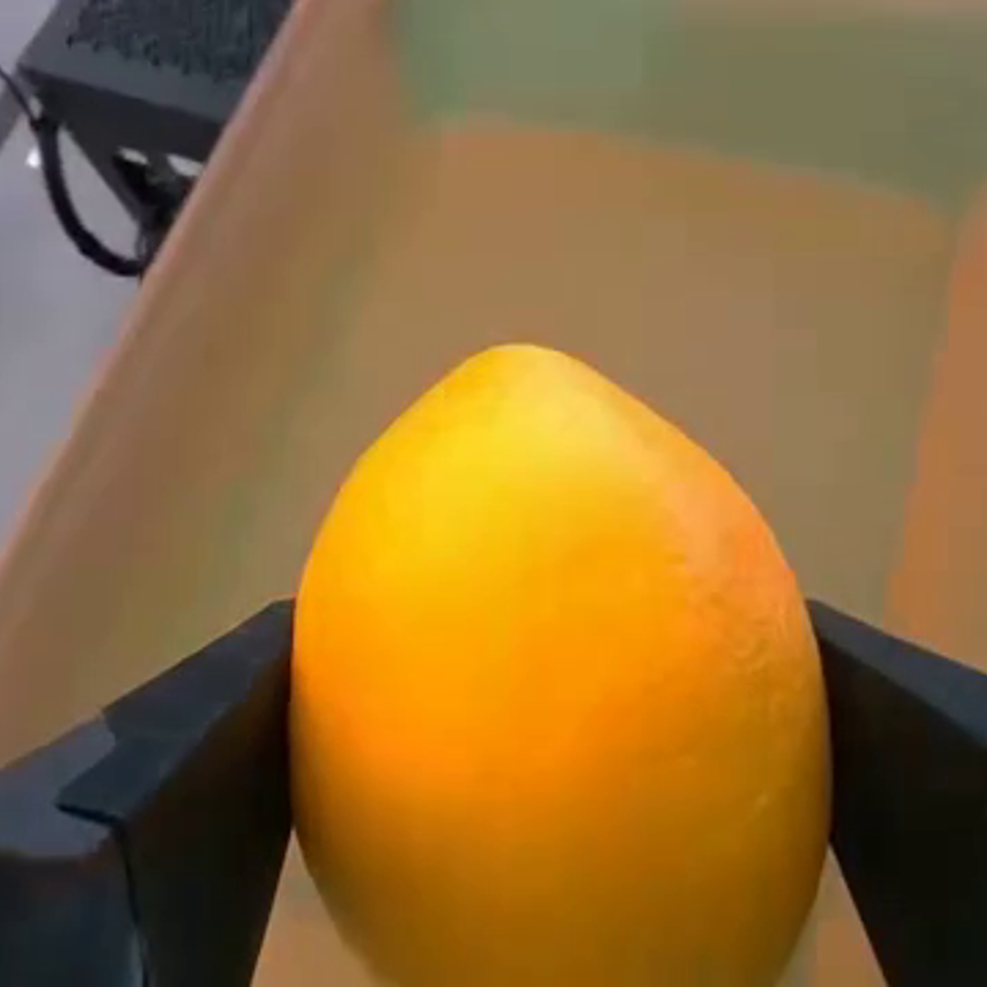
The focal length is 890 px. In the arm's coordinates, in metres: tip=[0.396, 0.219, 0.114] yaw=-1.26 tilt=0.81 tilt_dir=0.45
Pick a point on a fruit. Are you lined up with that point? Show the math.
Fruit: at (560, 755)
Spot straight below the gripper: (555, 659)
Error right in the image: about 0.002 m
Error up in the image: about -0.016 m
Image right, in the arm's axes = (cos(yaw), sin(yaw)) = (cos(-1.26), sin(-1.26)) = (0.306, -0.952)
Image up, in the arm's axes = (-sin(yaw), cos(yaw)) = (0.952, 0.306)
Move = error right * image right + error up * image up = 0.002 * (0.306, -0.952) + (-0.016) * (0.952, 0.306) = (-0.015, -0.007) m
New position = tip + move = (0.396, 0.219) + (-0.015, -0.007) = (0.381, 0.212) m
Distance to move = sqrt((-0.015)^2 + (-0.007)^2) = 0.017 m
Lined up (within 0.02 m)? 0.017 < 0.02, so yes
